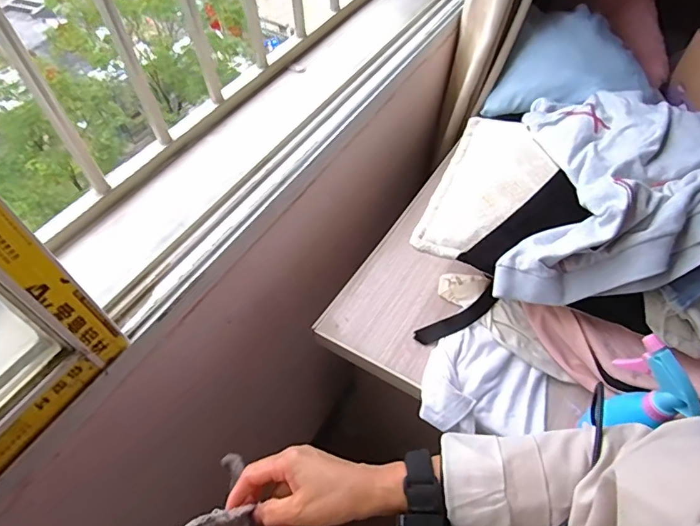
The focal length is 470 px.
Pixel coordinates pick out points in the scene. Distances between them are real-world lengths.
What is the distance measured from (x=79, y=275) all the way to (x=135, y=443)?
0.215 meters

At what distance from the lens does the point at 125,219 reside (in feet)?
2.168

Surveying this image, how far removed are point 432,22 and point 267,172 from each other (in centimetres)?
47.5

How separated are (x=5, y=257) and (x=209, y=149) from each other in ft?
1.359

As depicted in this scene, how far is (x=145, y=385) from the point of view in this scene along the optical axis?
56.0 centimetres

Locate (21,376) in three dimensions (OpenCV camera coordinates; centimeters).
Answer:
(-29.9, 10.5, 45.0)

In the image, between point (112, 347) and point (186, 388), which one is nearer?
point (112, 347)

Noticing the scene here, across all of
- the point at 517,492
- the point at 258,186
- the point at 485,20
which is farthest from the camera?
the point at 485,20

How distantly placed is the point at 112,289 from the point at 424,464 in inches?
17.30

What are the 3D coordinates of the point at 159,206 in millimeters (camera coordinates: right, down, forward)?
(-262, -77, 673)

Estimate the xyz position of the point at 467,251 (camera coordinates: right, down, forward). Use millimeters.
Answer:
(159, -16, 627)

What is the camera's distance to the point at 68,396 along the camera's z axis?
485mm

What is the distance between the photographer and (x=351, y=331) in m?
0.673

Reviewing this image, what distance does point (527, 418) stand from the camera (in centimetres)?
59.0

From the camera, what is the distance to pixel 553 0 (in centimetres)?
110.6

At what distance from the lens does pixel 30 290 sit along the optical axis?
399 millimetres

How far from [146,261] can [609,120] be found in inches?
27.22

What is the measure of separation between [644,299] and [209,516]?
55.0cm

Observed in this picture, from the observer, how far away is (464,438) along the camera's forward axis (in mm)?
396

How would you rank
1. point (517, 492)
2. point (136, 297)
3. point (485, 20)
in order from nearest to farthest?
point (517, 492) → point (136, 297) → point (485, 20)

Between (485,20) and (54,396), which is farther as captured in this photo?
(485,20)

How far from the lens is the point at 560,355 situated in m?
0.615
